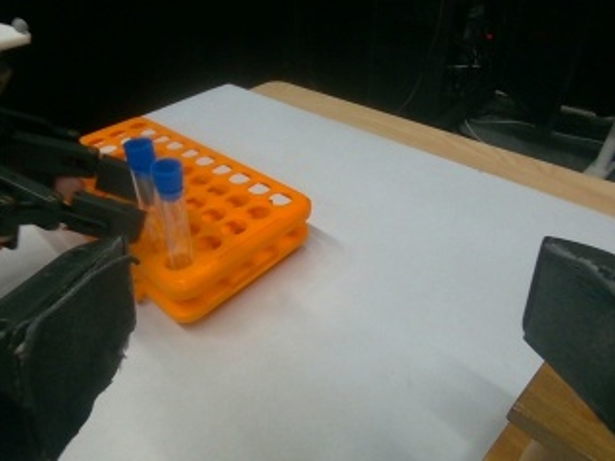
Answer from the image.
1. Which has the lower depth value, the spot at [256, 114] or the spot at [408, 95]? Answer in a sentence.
Comparing the spot at [256, 114] and the spot at [408, 95], the smaller distance from the camera belongs to the spot at [256, 114].
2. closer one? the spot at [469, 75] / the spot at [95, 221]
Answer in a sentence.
For the spot at [469, 75] versus the spot at [95, 221], closer to the camera is the spot at [95, 221].
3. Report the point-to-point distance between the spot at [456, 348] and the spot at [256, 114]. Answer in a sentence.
The spot at [456, 348] and the spot at [256, 114] are 39.2 cm apart.
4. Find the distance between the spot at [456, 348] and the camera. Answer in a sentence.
In camera coordinates, the spot at [456, 348] has a depth of 26.1 cm.
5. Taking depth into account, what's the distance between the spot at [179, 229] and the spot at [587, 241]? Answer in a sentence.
In the real scene, the spot at [179, 229] and the spot at [587, 241] are separated by 30.8 cm, point to point.
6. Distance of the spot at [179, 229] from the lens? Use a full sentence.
The camera's distance to the spot at [179, 229] comes out to 23.4 cm.
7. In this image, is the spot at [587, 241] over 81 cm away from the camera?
No.
